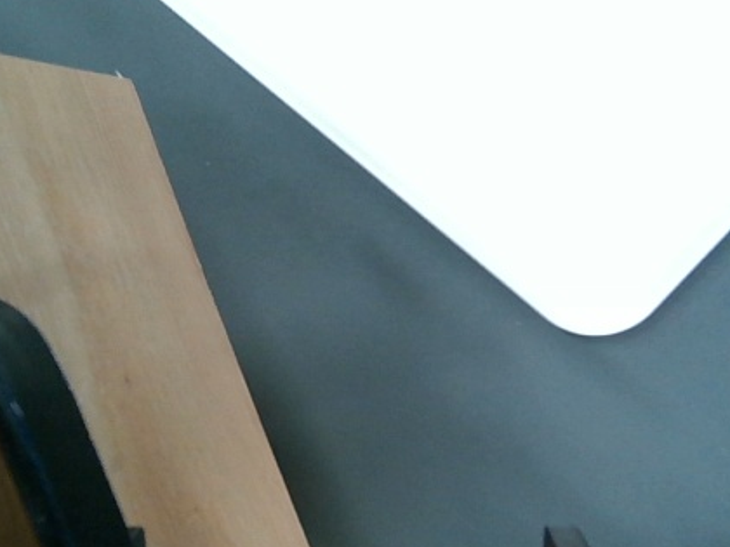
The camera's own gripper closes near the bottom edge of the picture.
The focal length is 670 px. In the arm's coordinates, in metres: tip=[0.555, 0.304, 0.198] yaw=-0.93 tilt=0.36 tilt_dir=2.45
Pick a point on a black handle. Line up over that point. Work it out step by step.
Black handle: pixel (49, 462)
Spot straight below the gripper: (506, 327)
Error right in the image ≈ -0.026 m
Error up in the image ≈ 0.038 m (as if seen from straight overhead; perspective puts the point's pixel below the landing spot)
Image right, in the arm's axes = (cos(yaw), sin(yaw)) = (cos(-0.93), sin(-0.93)) = (0.598, -0.802)
Image up, in the arm's axes = (-sin(yaw), cos(yaw)) = (0.802, 0.598)
Move = error right × image right + error up × image up = -0.026 × (0.598, -0.802) + 0.038 × (0.802, 0.598) = (0.015, 0.044) m
New position = tip + move = (0.555, 0.304) + (0.015, 0.044) = (0.570, 0.348) m
Distance to move = √(0.015² + 0.044²) = 0.046 m
Lined up before moving (within 0.02 m)? 0.046 ≥ 0.02, so no
